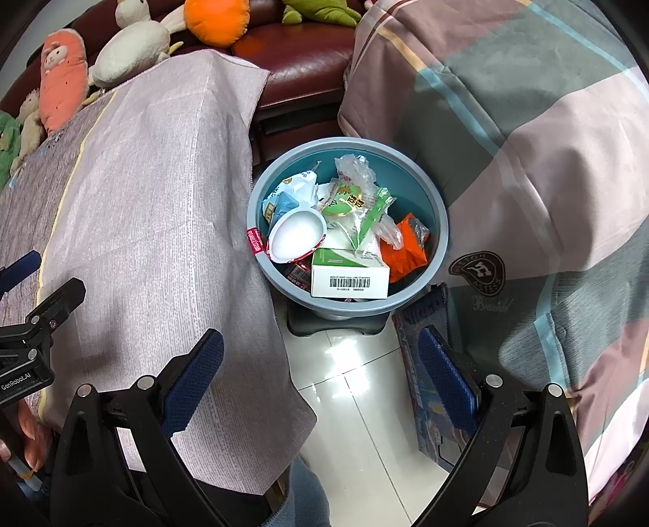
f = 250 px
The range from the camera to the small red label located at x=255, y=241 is 25.6 centimetres.
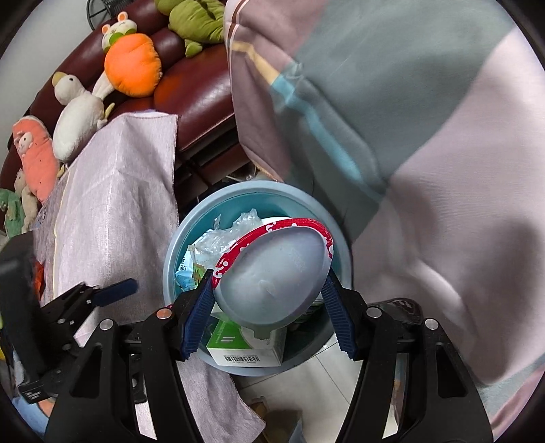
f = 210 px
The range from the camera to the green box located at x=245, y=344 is 17.7 centimetres.
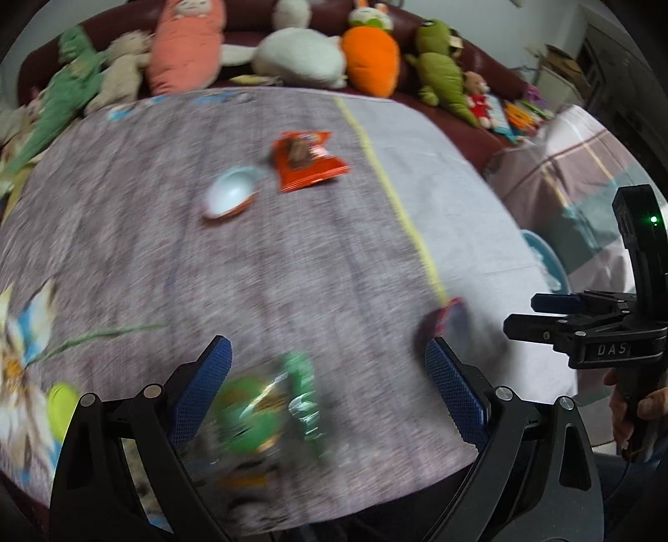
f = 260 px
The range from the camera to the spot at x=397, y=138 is 41.7 centimetres.
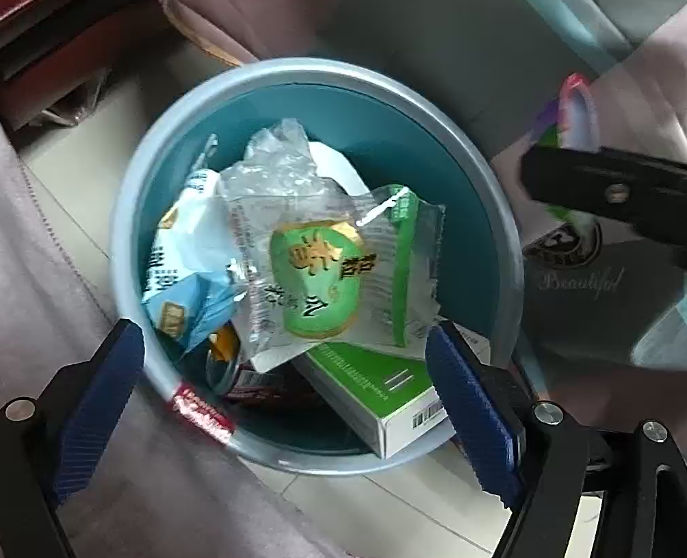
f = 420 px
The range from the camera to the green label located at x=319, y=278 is 16.8 centimetres.
